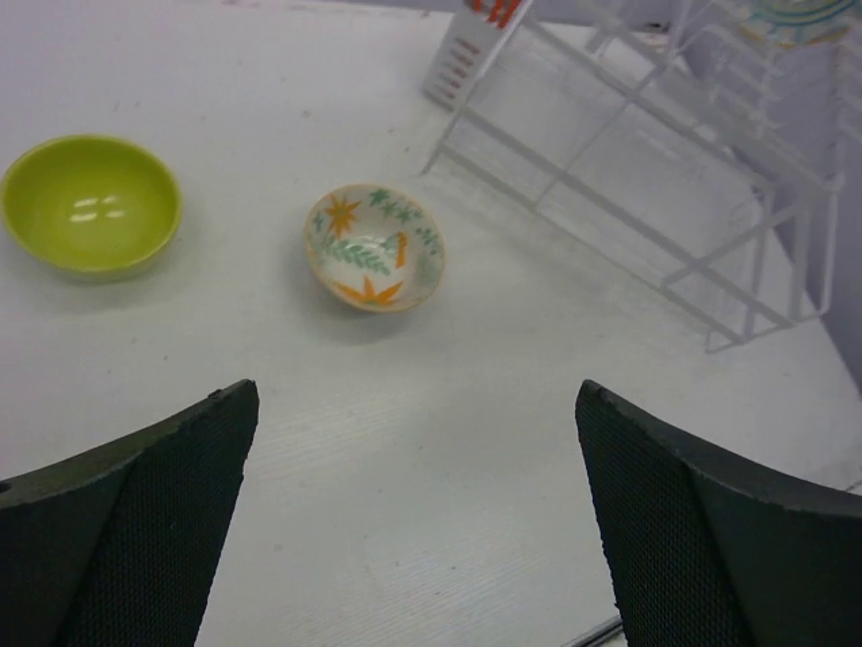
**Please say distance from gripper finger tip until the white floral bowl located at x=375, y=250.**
about 14.2 in

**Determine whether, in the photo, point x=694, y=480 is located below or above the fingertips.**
below

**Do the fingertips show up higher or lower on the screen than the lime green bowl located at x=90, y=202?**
lower

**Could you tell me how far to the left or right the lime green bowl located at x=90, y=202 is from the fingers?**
left: 10.1 in

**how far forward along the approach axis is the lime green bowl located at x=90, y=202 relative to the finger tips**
about 10.2 in

